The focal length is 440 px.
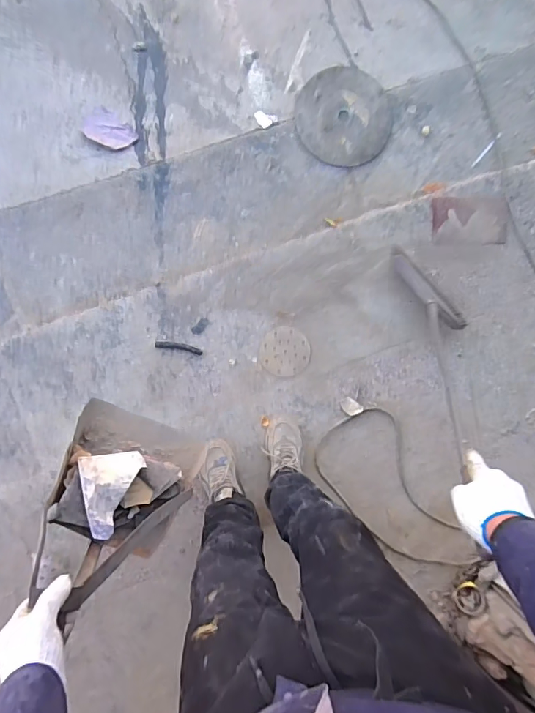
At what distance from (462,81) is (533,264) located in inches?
22.57

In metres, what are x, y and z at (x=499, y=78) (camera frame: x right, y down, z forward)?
(0.677, -0.812, 1.290)

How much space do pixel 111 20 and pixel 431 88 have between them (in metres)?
0.953

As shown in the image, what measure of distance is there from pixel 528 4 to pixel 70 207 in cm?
149.5

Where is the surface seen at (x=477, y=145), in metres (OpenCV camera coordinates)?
(0.614, -0.618, 1.292)

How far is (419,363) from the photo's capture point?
1.297 metres

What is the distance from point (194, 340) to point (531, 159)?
112.6 cm

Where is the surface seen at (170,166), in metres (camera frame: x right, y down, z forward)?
(-0.268, -0.526, 1.221)

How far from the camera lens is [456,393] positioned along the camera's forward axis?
1.314 m

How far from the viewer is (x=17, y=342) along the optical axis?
119.3 centimetres

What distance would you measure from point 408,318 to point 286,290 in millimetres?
362

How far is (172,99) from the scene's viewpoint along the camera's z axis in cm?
125.3

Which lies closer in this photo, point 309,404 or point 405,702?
point 405,702

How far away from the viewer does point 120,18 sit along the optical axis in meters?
1.289

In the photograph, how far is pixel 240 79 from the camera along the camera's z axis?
1.272m

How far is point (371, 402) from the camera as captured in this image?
1284mm

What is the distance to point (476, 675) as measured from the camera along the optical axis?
0.518m

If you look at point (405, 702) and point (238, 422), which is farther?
point (238, 422)

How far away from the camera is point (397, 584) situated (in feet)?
2.165

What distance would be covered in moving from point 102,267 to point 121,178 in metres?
0.249
